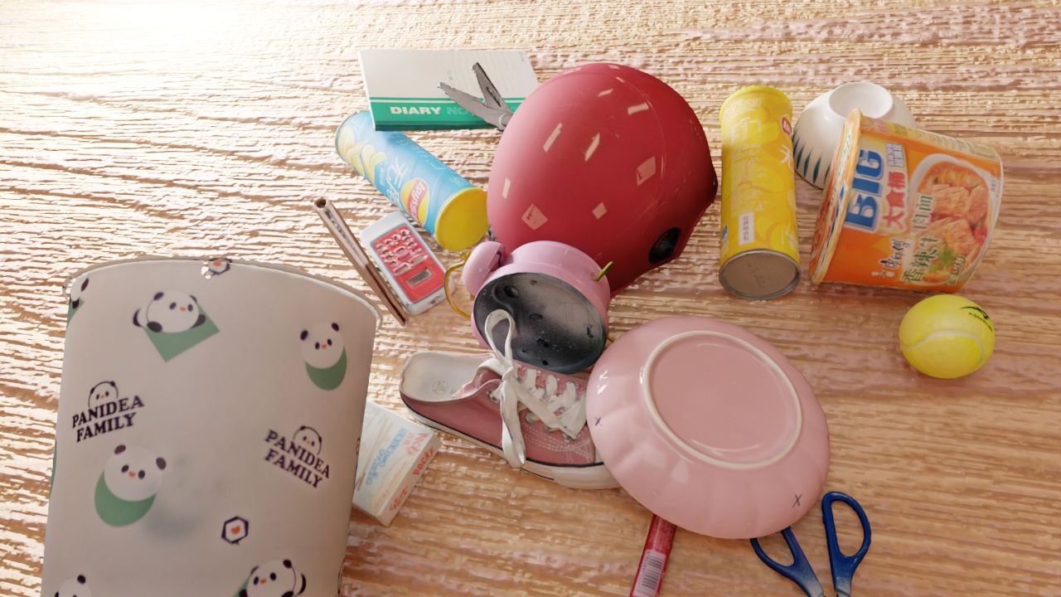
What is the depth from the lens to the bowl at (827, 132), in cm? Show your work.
Opposite edges: (796, 172), (902, 100)
Physical size parallel to the image plane ≈ 12.4 cm
Apparent size = √((902 − 796)² + (172 − 100)²) = 128 px
Focal length ≈ 760 px
Distance = focal length × physical size ÷ apparent size = 760 × 12.4 ÷ 128 = 73.6 cm
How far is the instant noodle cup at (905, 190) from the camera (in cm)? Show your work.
Opposite edges: (931, 132), (888, 288)
Physical size parallel to the image plane ≈ 13.4 cm
Apparent size = √((931 − 888)² + (288 − 132)²) = 162 px
Distance = focal length × physical size ÷ apparent size = 760 × 13.4 ÷ 162 = 62.9 cm
